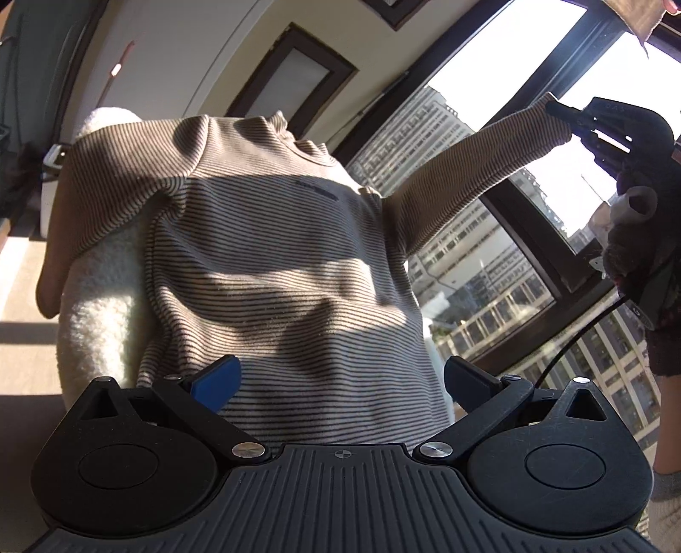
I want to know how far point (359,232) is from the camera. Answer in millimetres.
About 367 millimetres

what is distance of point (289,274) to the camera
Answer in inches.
About 10.9 inches

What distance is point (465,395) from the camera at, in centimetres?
About 11.6 centimetres

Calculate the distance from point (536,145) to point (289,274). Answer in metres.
About 0.285 metres

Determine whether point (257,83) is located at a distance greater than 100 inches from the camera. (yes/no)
No

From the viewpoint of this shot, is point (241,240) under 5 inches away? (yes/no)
No

